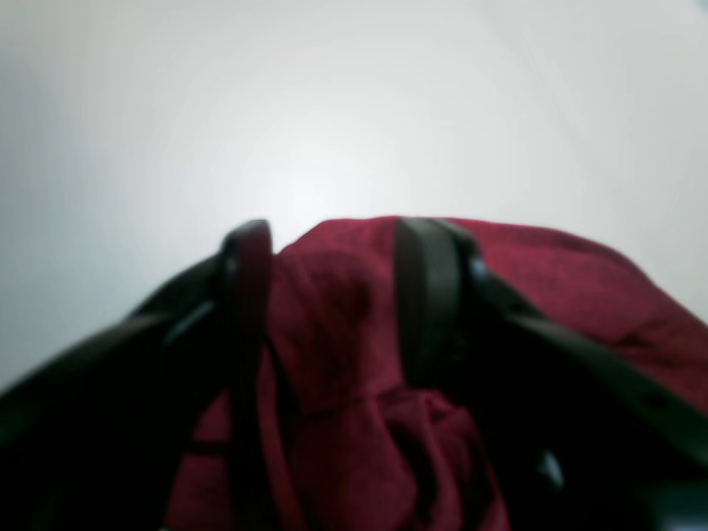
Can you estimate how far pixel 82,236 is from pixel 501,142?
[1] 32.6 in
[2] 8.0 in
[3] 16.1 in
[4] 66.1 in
[2] 8.0 in

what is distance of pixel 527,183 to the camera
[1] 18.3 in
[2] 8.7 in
[2] 8.7 in

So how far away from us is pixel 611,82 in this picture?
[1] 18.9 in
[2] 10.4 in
[2] 10.4 in

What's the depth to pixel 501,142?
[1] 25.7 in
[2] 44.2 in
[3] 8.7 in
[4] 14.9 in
[3] 8.7 in

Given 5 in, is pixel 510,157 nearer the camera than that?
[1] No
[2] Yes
[1] No

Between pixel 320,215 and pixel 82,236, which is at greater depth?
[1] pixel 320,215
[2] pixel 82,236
[1] pixel 320,215

